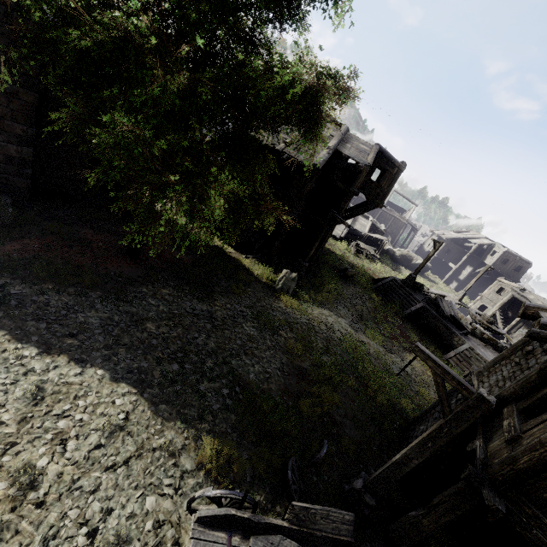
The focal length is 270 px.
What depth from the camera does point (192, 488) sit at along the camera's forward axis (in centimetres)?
538

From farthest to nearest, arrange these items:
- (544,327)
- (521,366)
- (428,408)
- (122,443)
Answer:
(428,408) > (521,366) > (544,327) > (122,443)

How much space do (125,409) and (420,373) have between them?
615 inches

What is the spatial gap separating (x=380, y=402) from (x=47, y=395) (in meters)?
10.6

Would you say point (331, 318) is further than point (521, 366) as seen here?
Yes

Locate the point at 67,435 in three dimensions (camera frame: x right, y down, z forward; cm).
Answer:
(-388, 305, 516)

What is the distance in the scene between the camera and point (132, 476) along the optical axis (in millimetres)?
5086

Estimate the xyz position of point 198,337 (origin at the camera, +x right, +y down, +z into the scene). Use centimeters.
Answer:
(-253, 215, 924)

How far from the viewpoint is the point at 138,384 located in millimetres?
6742

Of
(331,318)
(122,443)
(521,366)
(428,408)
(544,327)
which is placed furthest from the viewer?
(331,318)

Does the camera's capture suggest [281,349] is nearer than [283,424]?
No

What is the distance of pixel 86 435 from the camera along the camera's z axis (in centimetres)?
527

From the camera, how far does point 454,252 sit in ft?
145

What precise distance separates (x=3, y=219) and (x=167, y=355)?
307 inches

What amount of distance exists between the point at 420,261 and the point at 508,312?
38.6 feet

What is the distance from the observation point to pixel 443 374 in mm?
5301

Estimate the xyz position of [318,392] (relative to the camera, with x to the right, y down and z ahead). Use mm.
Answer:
(1603, 4261, 9773)

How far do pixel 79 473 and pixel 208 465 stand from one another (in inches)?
90.5

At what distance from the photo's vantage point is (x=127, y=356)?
285 inches

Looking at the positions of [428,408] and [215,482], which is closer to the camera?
[215,482]

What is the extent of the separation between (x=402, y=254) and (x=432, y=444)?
38293mm

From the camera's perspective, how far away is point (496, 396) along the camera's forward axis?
276 inches

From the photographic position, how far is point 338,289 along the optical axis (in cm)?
2050
